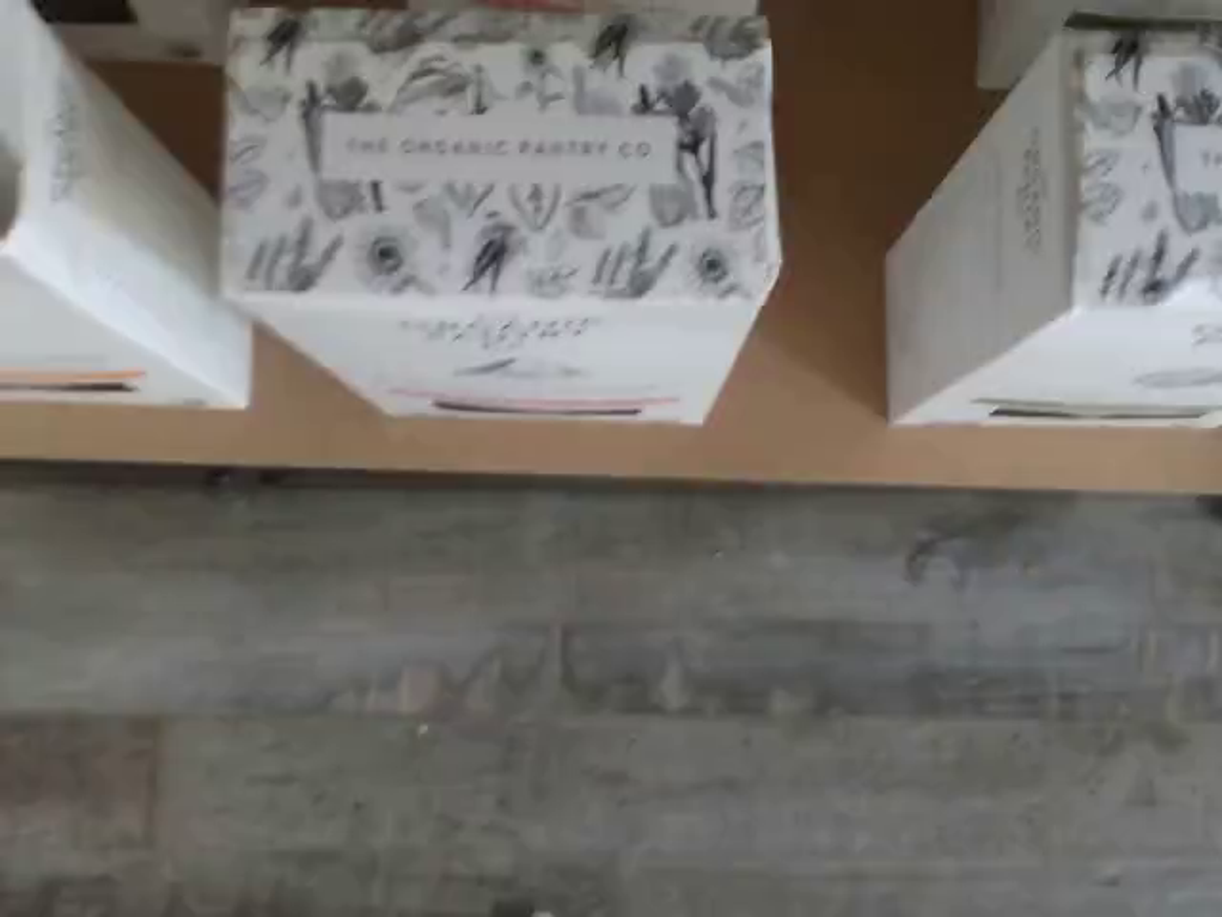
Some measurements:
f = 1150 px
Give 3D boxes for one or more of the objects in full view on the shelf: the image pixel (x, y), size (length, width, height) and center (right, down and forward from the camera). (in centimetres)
white patterned box: [447, 213], [11.7, 6.9, 18.9], [-2.4, -5.3, 34.2] cm

